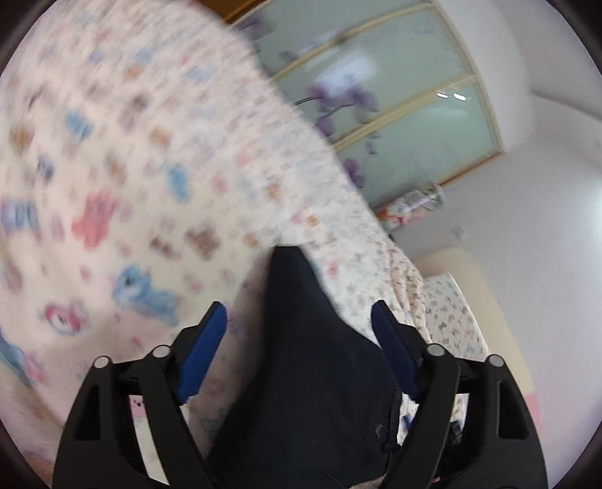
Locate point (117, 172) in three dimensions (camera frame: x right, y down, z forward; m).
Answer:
(-0.158, -0.064, 0.145)

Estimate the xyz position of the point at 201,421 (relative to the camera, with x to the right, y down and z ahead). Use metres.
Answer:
(-0.069, 0.122, 0.116)

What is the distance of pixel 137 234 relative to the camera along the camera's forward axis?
0.144 meters

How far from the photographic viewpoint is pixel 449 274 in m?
1.160

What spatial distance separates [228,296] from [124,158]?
0.545ft

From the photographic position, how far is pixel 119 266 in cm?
12.0

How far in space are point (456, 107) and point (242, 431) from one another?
8.323ft

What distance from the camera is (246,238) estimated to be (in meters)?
0.269

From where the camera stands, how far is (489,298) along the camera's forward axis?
101.4 cm

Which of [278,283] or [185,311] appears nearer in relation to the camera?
[185,311]

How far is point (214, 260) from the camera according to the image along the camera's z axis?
0.693ft

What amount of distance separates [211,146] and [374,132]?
1920 millimetres

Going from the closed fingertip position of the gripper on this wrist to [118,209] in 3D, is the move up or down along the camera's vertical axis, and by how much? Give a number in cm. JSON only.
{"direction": "up", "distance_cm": 6.2}

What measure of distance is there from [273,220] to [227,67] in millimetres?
505

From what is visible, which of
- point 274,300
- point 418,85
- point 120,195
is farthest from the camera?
point 418,85

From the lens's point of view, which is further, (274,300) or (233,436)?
(274,300)

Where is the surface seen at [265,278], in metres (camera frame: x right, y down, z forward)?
(-0.041, 0.037, 0.263)

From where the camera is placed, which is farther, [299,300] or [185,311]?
[299,300]

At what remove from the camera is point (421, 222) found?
190.1 centimetres

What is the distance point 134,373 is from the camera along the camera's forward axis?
0.189 feet

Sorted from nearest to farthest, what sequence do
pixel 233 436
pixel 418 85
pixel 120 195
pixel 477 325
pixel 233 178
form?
pixel 233 436 → pixel 120 195 → pixel 233 178 → pixel 477 325 → pixel 418 85

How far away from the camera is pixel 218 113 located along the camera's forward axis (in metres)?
0.341

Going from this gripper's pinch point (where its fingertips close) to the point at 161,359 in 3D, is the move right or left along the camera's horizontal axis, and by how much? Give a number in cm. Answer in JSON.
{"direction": "left", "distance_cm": 4.8}

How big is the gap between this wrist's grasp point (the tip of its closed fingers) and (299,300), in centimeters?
9.9

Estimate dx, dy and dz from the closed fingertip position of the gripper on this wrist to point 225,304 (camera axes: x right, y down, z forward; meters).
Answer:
(-0.067, 0.017, 0.063)

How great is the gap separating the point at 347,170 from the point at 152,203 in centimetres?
206.6

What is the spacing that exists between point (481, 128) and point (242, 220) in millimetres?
2610
